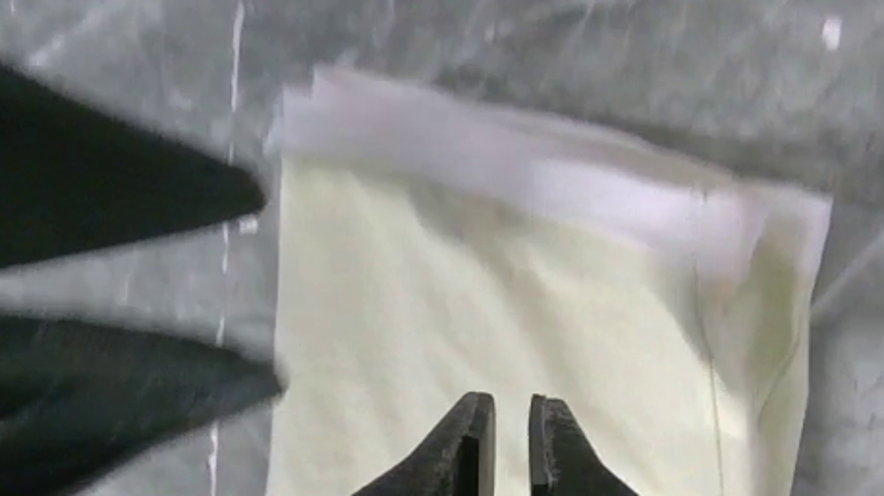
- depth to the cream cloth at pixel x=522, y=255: 8.4 inches
